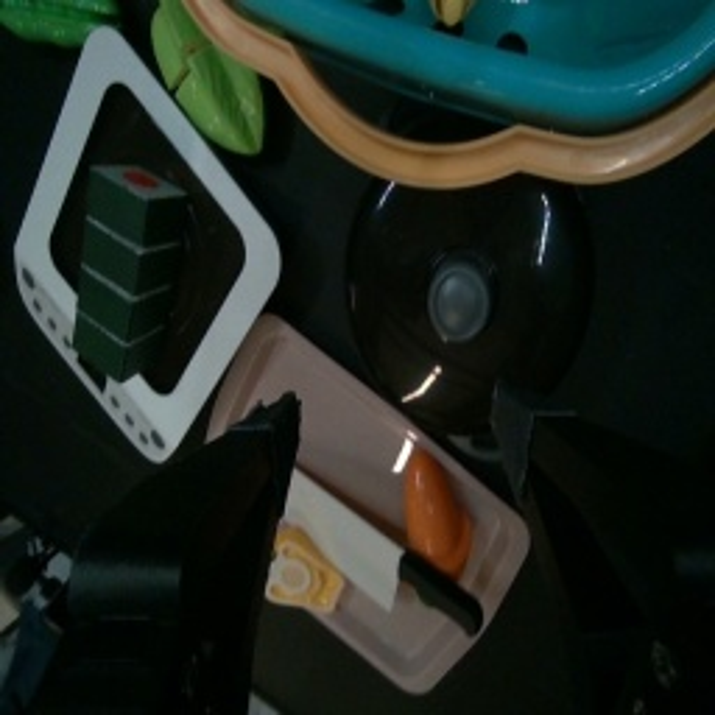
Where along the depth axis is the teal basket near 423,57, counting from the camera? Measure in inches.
4.6
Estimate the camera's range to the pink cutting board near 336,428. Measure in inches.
11.7
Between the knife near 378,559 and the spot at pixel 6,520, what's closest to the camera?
knife near 378,559
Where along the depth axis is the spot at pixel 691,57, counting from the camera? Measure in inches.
4.2
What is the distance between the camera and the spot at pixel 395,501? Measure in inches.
11.6
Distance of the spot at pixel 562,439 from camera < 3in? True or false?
False
